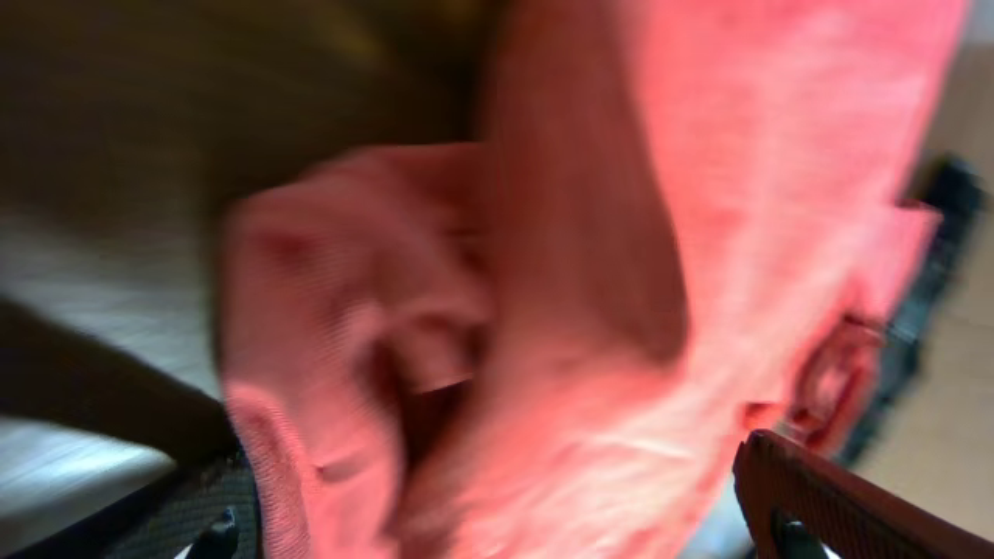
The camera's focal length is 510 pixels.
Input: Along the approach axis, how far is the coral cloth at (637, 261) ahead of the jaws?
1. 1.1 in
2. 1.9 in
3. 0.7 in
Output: 3
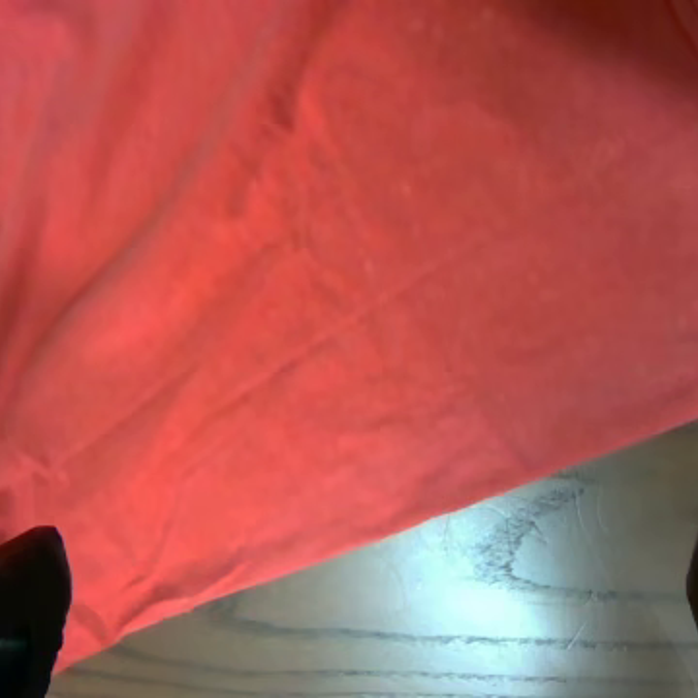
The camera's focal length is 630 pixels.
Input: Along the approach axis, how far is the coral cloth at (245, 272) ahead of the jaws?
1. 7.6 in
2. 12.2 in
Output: 1
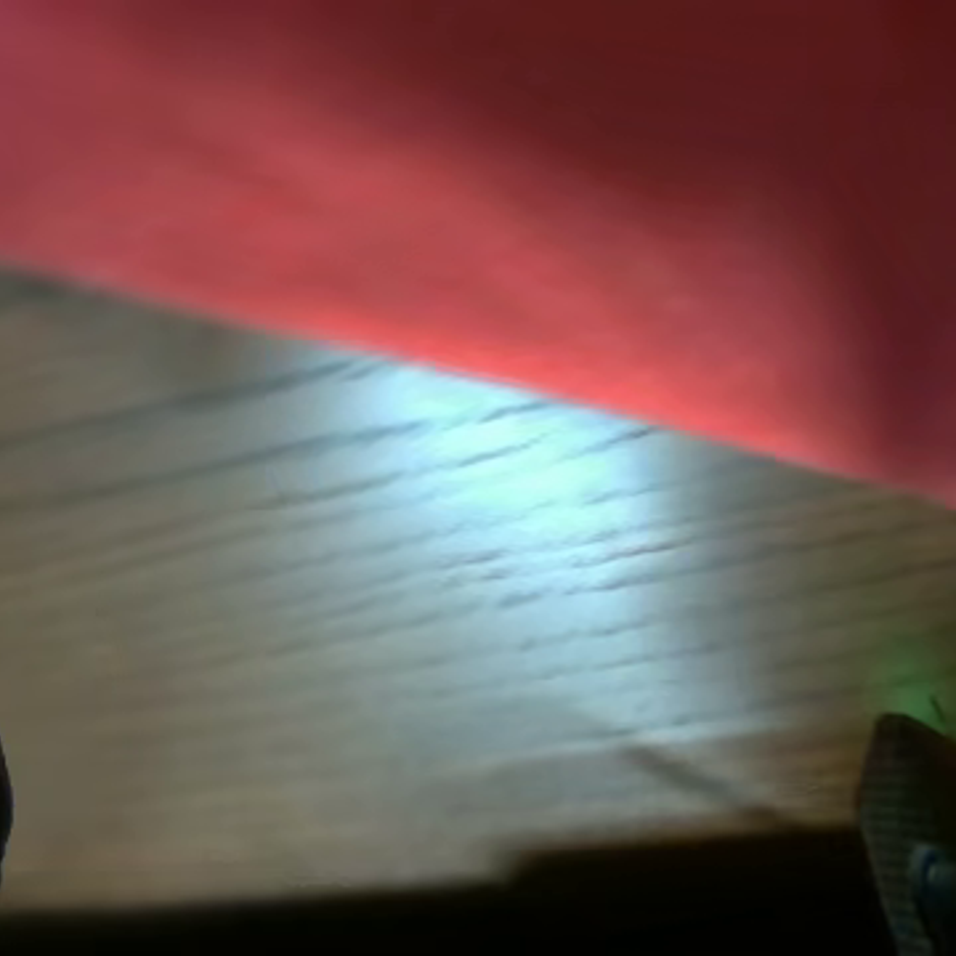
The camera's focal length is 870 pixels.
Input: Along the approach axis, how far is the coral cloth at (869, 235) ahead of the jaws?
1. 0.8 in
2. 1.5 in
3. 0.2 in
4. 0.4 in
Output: 2
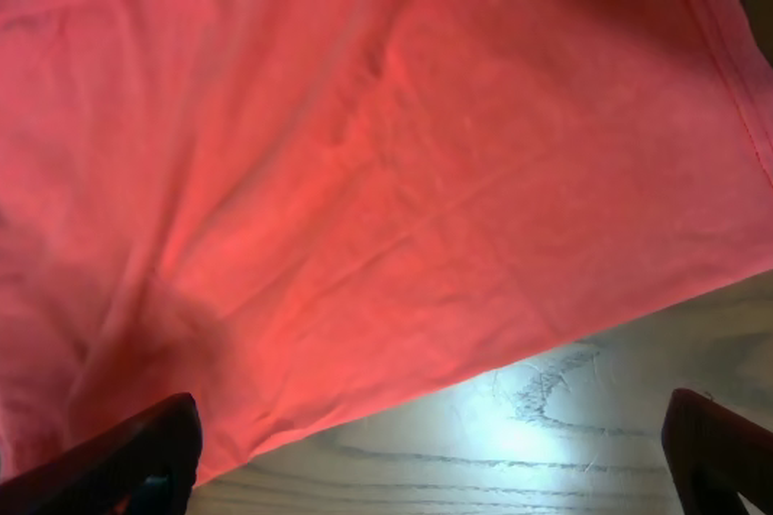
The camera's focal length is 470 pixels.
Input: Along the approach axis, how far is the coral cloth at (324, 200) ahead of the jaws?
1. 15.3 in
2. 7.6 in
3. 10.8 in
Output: 2
